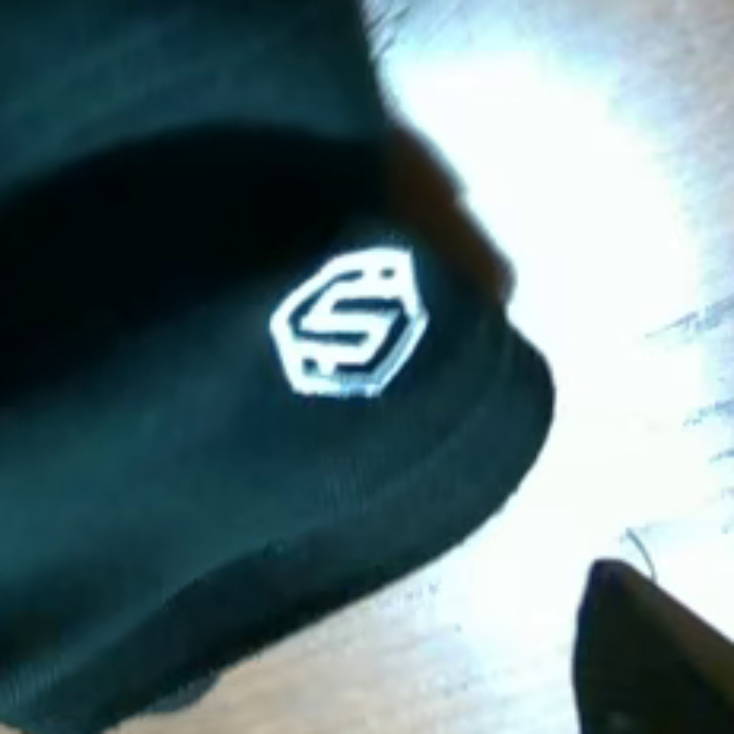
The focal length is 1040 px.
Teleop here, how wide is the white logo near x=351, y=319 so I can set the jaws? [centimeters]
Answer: 2.0 centimeters
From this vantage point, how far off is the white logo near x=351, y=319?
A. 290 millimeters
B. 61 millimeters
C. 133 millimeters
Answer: C
